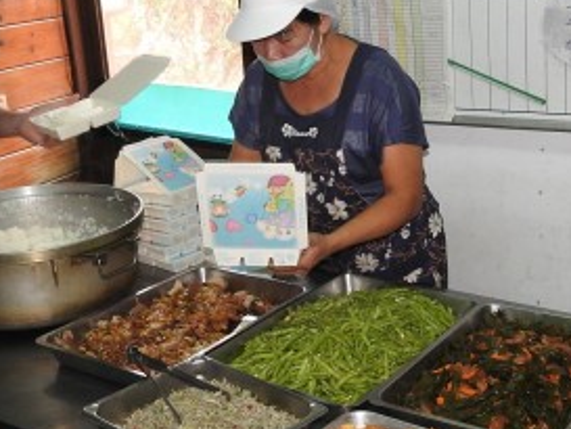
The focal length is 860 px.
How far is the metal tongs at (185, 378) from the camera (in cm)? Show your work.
Endpoints: (127, 349), (181, 421)
Real size ~ 21.5 cm
Size in the image = sqrt((181 - 127)**2 + (421 - 349)**2) = 90 px
Depth = focal length * real size / size in the image = 860 * 21.5 / 90 = 205.4 cm
